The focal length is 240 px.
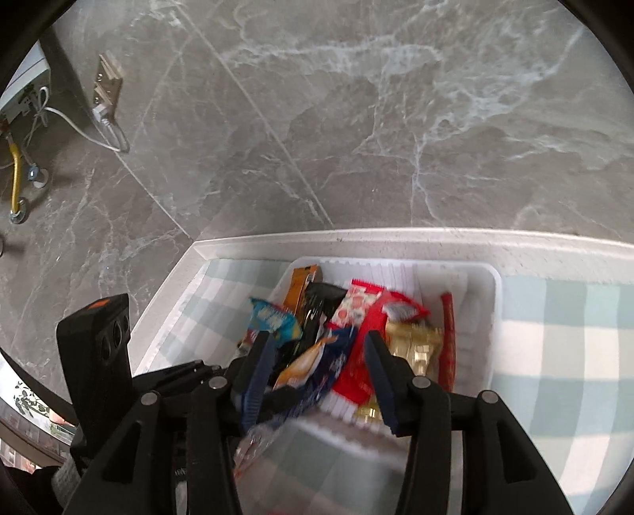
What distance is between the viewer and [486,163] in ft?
0.47

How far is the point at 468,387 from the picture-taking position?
158 millimetres

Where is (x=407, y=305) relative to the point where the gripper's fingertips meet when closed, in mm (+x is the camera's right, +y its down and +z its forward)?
(77, -9, 71)

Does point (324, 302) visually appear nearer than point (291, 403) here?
No

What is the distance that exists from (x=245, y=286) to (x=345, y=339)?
0.26 meters

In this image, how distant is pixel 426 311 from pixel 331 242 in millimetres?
155

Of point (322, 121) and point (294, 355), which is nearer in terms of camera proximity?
point (322, 121)

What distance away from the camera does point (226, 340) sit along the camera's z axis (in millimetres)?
362

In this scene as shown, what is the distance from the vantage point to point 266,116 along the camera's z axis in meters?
0.20

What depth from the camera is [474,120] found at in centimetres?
12.0

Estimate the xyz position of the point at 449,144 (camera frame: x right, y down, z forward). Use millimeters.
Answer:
(101, -100, 148)

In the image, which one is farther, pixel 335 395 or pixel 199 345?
pixel 199 345

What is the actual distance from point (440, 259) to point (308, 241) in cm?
17.2

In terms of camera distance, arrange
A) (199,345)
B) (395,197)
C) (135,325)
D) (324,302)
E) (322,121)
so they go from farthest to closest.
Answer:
1. (135,325)
2. (199,345)
3. (324,302)
4. (395,197)
5. (322,121)

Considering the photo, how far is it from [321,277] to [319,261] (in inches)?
0.84

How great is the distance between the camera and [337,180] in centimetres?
23.6

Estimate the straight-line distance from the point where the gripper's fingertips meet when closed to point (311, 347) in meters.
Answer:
0.10

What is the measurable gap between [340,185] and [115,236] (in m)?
0.55

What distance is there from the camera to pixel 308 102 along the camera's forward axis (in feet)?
0.56

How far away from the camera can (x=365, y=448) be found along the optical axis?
0.15 m

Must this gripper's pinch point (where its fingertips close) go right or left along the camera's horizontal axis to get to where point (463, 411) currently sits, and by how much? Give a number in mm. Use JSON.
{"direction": "right", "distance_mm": 49}

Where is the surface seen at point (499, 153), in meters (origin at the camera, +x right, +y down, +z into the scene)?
(0.137, -0.092, 0.128)

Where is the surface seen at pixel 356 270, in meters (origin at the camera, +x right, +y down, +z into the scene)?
(0.048, -0.005, 0.296)

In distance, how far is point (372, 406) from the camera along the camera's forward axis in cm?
15.3

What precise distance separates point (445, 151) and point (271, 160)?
0.18m

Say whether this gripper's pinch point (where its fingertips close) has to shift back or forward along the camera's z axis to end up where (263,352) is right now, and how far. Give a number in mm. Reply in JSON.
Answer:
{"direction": "back", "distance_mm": 29}

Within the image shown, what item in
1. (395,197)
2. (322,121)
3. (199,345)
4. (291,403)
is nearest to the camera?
(291,403)
